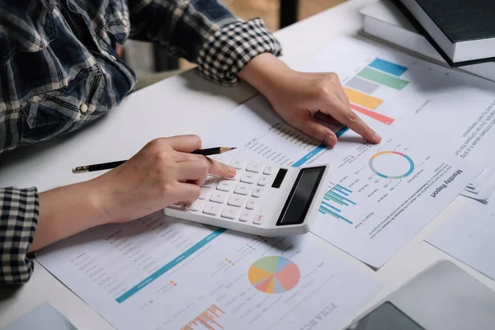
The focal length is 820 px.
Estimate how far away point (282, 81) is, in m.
0.883
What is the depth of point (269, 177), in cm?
76.5
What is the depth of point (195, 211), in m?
0.743
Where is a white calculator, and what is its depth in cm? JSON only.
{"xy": [257, 200], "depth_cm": 74.7}
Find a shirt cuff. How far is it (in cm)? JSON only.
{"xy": [235, 49], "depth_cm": 92.4}
